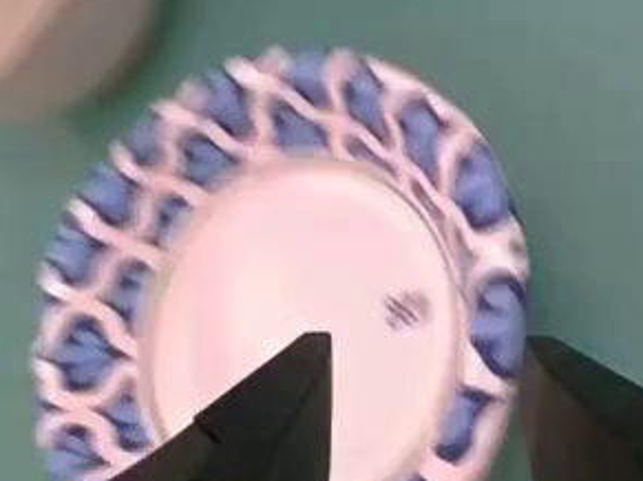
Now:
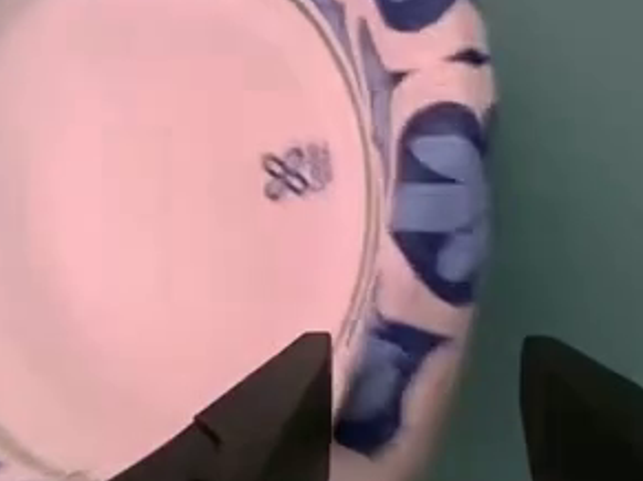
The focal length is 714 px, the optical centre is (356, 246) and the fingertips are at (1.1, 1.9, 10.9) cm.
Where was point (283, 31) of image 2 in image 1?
[405, 224]
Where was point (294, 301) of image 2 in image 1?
[401, 395]
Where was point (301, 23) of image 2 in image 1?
[416, 220]
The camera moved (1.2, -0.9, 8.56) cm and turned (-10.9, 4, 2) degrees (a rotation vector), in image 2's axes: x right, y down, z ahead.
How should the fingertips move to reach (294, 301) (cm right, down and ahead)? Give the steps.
Match in image 1: (401, 395)
Lens distortion: small
Without the rotation = (401, 395) rotated by (10.9, -4, -2) degrees = (353, 256)
Shift in x = 353 - 294 = 59 px
Pixels from centre = 353 - 356 = -3 px
Depth = (focal length * move right - pixels from centre * move ahead) / shift = (714 * 1.2 - (-3) * 8.56) / 59 = (856.8 - (-25.68)) / 59 = 882.48 / 59 = 15.0 cm
Right of the camera = (x - centre x) * depth / focal length = (294 - 356) * 15.0 / 714 = -1.3 cm
Down from the camera = (y - centre y) * depth / focal length = (301 - 246) * 15.0 / 714 = 1.2 cm
Offset = (right, down, depth) - fingertips = (-1.3, 1.2, 15.0) - (1.1, 1.9, 10.9) = (-2.4, -0.7, 4.1) cm
Between the fingers? no
